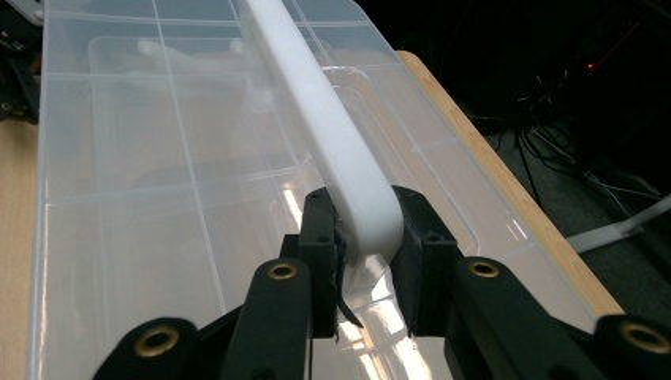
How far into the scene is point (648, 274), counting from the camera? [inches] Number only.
53

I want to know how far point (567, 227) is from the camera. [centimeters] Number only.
139

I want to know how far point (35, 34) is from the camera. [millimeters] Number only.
291

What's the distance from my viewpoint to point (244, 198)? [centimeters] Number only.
29

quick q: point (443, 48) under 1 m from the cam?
no

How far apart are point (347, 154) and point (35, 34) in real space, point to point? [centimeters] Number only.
34

